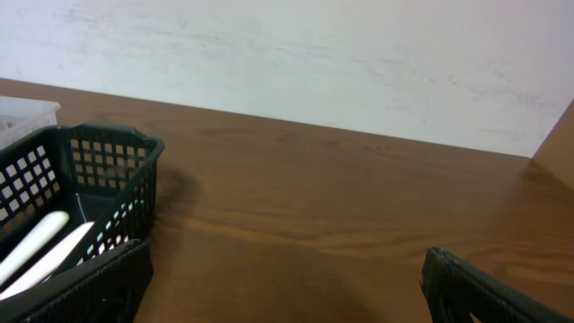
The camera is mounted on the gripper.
What is the remaining forward travel for the fingers to reach the white plastic utensil at pixel (52, 222)? Answer in millimeters. Digits only.
=> 168
Where is the white plastic utensil at pixel (52, 222) left-right relative to the gripper fingers, and how far? Answer in millimeters.
=> left: 238
